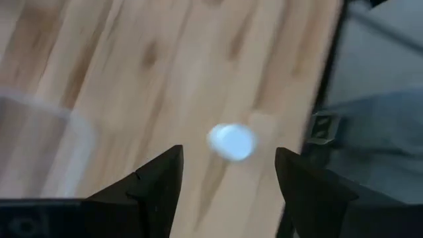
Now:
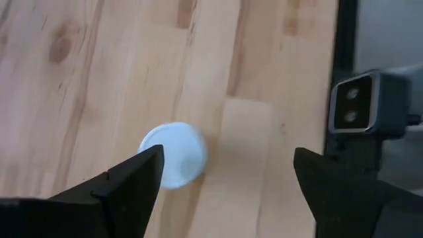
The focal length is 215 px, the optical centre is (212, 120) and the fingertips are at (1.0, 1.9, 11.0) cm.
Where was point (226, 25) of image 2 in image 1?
[258, 63]
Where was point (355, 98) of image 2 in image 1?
[322, 124]
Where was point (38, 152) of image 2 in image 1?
[130, 126]
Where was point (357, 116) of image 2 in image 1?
[323, 134]
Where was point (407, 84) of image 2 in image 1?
[347, 122]
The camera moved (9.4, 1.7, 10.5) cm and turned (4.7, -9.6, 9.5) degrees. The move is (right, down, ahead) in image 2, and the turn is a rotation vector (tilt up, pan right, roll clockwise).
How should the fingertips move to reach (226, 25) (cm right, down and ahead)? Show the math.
In image 1: (258, 63)
Lens distortion: small
Corrected for the turn = (258, 63) rotated by (-4.7, 9.6, -9.5) degrees = (287, 69)
Disparity in x = 287 − 226 = 61 px
Pixels from centre = 287 − 212 = 75 px
Depth = (focal length × move right − pixels from centre × move ahead) / disparity = (215 × 9.4 − 75 × 10.5) / 61 = (2021 − 787.5) / 61 = 1233.5 / 61 = 20.2 cm
Right of the camera = (x − centre x) × depth / focal length = (226 − 212) × 20.2 / 215 = 1.3 cm
Down from the camera = (y − centre y) × depth / focal length = (25 − 120) × 20.2 / 215 = -8.9 cm
From the fingertips = (right, down, depth) − fingertips = (1.3, -8.9, 20.2) − (1.0, 1.9, 11.0) = (0.3, -10.8, 9.2) cm
Between the fingers? no
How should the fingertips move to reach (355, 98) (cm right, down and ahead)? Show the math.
In image 1: (322, 124)
Lens distortion: small
Corrected for the turn = (322, 124) rotated by (-4.7, 9.6, -9.5) degrees = (373, 120)
Disparity in y = 120 − 98 = 22 px
Pixels from centre = 120 − 120 = 0 px
Depth = (focal length × move down − pixels from centre × move ahead) / disparity = (215 × 1.7 − 0 × 10.5) / 22 = (365.5 − 0) / 22 = 365.5 / 22 = 16.6 cm
Right of the camera = (x − centre x) × depth / focal length = (355 − 212) × 16.6 / 215 = 11.0 cm
Down from the camera = (y − centre y) × depth / focal length = (98 − 120) × 16.6 / 215 = -1.7 cm
From the fingertips = (right, down, depth) − fingertips = (11.0, -1.7, 16.6) − (1.0, 1.9, 11.0) = (10.0, -3.6, 5.6) cm
Between the fingers? no
